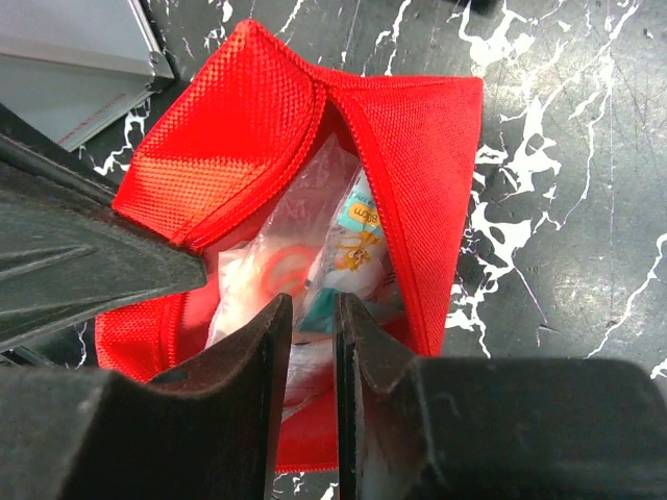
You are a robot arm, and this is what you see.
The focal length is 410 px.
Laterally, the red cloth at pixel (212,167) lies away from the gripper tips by 2.3 cm to the left.
